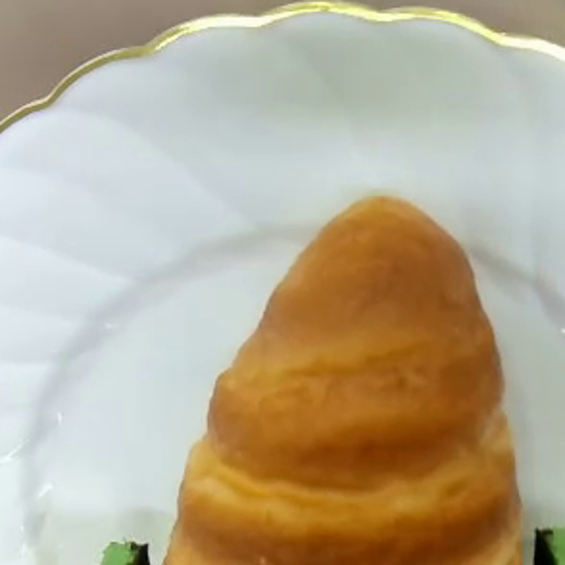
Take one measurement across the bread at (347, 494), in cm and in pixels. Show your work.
Actual span ~ 5.7 cm
Edge pixels: (179, 494), (517, 494)
Apparent span = 517 - 179 = 338 px
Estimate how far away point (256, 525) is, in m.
0.106
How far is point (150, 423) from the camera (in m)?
0.130
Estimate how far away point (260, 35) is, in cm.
10.0
